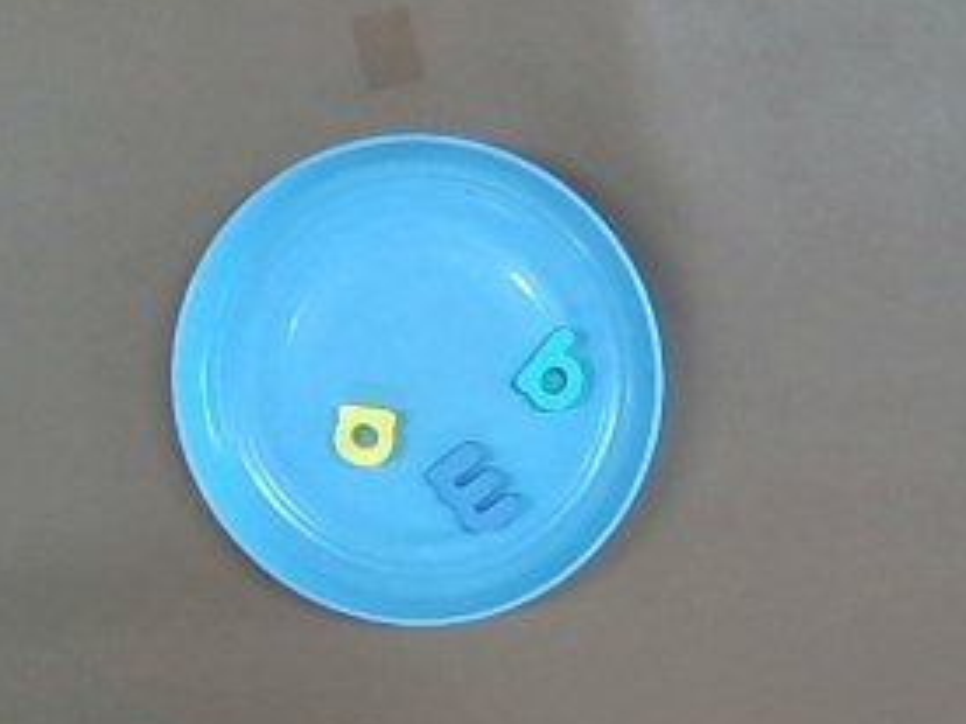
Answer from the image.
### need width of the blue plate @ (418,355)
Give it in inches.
7.8 in

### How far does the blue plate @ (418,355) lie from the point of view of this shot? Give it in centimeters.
56.3 cm

